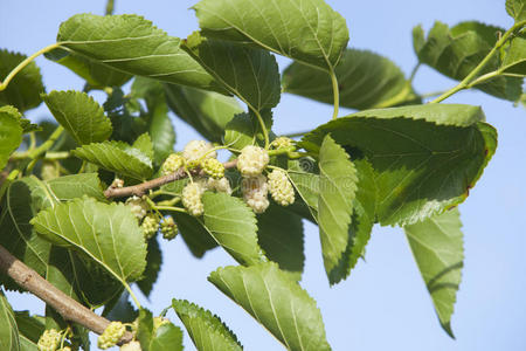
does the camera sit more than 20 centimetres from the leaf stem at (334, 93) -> Yes
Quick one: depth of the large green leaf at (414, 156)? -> 41.6 centimetres
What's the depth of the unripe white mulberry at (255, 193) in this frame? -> 44.1 centimetres
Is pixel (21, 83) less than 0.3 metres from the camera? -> No
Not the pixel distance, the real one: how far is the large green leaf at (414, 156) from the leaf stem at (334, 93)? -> 5.9 centimetres
